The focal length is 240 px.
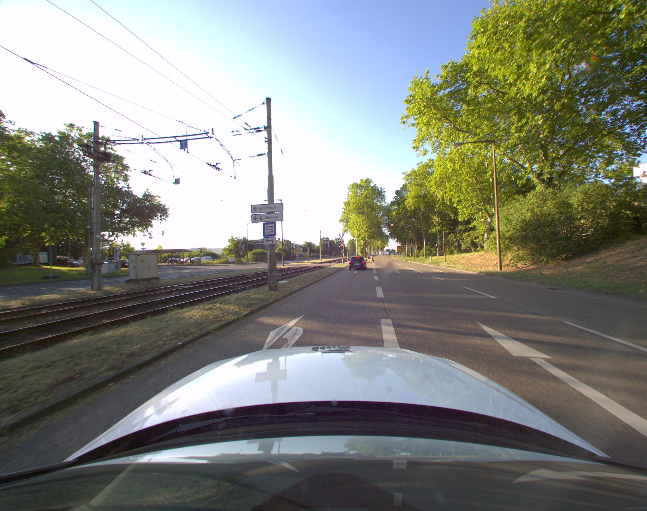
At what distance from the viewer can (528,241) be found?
18048mm

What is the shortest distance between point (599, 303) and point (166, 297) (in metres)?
15.2

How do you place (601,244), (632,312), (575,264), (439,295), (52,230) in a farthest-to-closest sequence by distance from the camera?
(52,230), (601,244), (575,264), (439,295), (632,312)

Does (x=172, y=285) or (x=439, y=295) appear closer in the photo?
(x=439, y=295)

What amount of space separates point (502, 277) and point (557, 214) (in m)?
5.43

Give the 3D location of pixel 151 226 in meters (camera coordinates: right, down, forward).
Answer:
(-35.15, -5.40, 48.30)

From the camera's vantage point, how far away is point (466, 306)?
6.96 meters

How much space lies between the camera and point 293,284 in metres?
11.7

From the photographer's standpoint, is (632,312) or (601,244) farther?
(601,244)

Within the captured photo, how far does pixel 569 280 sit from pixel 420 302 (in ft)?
27.7

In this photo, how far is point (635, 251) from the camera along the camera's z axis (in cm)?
1229

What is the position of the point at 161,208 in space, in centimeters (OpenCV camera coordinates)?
(-2733, -739, 3975)

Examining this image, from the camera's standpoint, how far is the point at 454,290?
10164 mm

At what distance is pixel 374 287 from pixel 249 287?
6213 mm

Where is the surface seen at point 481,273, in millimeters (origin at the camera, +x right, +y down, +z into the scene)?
(11299, 1417, 17771)

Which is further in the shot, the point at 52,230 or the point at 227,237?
the point at 227,237

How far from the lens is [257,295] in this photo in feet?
28.7

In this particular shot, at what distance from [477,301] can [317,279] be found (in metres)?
8.67

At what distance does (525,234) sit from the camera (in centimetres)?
1645

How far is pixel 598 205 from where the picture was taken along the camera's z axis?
569 inches

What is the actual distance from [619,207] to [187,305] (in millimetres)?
22770

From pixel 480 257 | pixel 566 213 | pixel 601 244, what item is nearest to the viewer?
pixel 601 244

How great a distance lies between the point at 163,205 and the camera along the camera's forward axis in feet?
132
